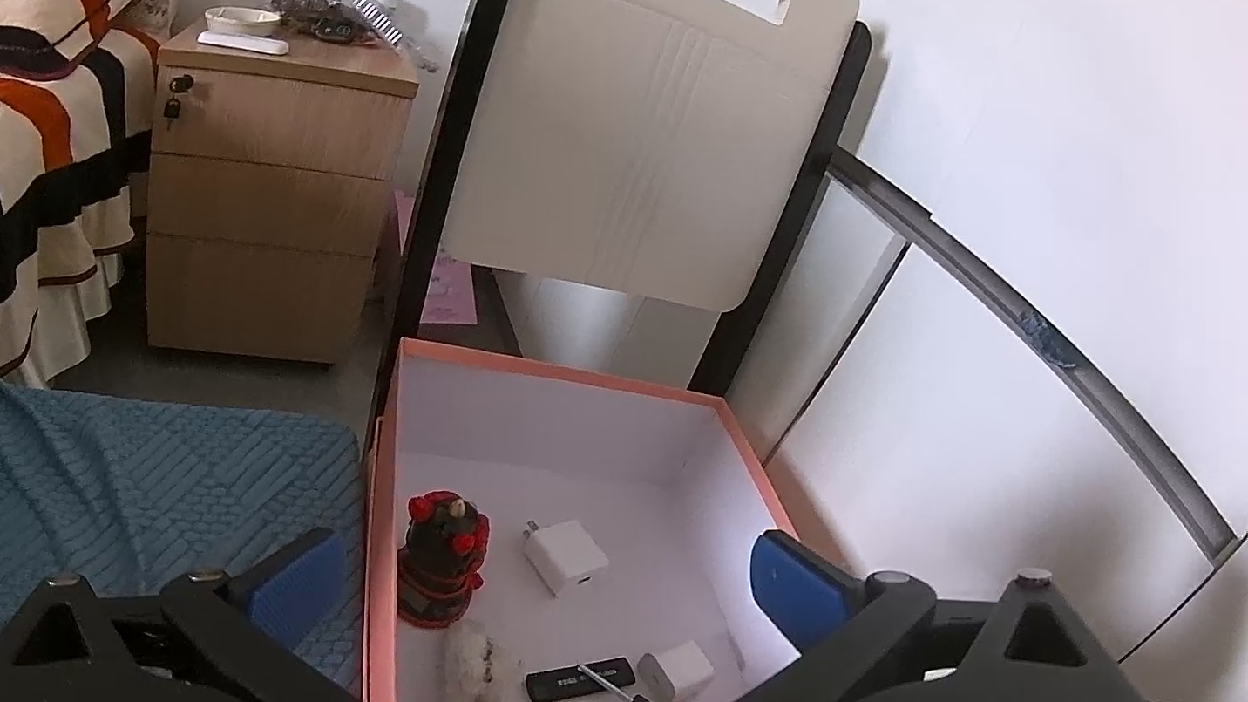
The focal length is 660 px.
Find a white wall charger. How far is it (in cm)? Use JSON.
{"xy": [562, 555], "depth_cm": 50.7}
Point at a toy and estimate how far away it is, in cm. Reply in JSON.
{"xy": [442, 555], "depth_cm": 42.5}
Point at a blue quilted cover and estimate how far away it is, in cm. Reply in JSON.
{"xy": [1, 523], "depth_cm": 35.8}
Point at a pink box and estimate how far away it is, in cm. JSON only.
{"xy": [660, 472], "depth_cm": 64.2}
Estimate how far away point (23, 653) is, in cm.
6.2
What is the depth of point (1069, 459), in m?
0.338
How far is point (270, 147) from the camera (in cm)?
89.5
